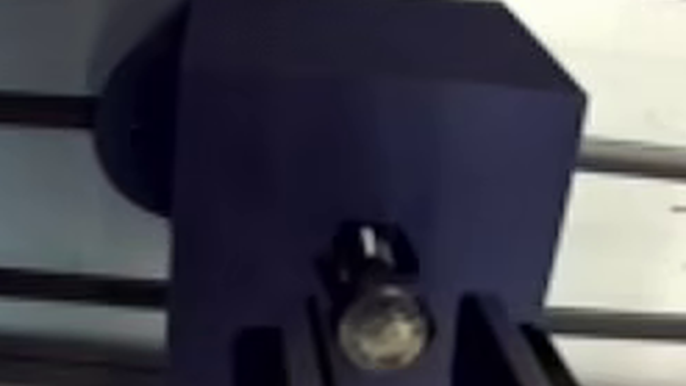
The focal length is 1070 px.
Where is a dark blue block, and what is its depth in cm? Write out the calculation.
Location: (381, 106)
Opposite edges: (173, 195), (561, 218)
Size in the image = sqrt((561 - 173)^2 + (218 - 195)^2) = 389 px
Real size ≈ 7.4 cm
Distance from the camera = focal length * real size / size in the image = 1070 * 7.4 / 389 = 20.4 cm
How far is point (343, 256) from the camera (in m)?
0.19
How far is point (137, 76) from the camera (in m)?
0.25
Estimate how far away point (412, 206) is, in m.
0.20
